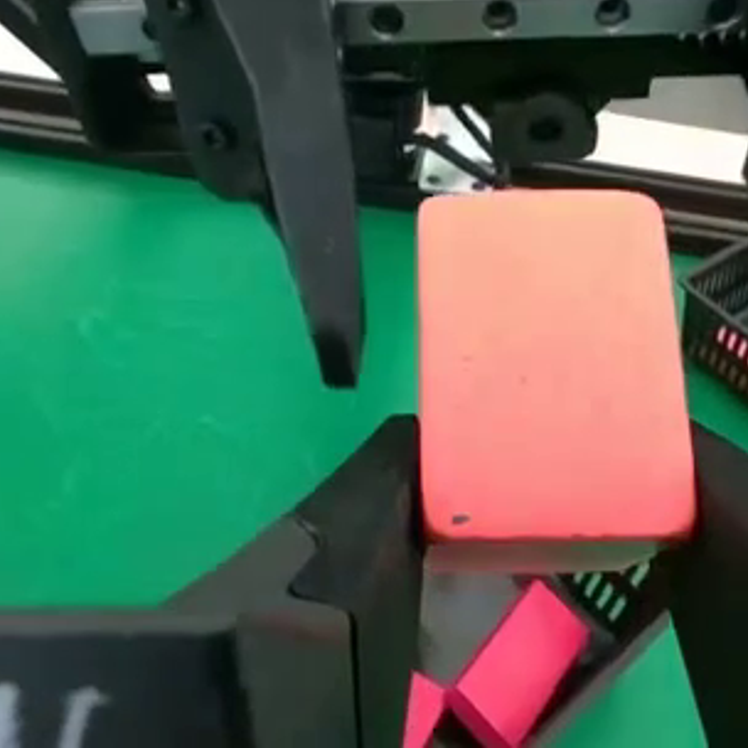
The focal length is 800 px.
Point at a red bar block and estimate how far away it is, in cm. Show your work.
Position in the image: (498, 697)
Edges: (485, 644), (551, 694)
Apparent size = sqrt((551 - 485)**2 + (694 - 644)**2) = 83 px
Real size ~ 3.0 cm
Distance = focal length * real size / apparent size = 800 * 3.0 / 83 = 28.9 cm
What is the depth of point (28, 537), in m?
0.331
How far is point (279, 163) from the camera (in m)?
0.096
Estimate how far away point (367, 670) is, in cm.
6.6
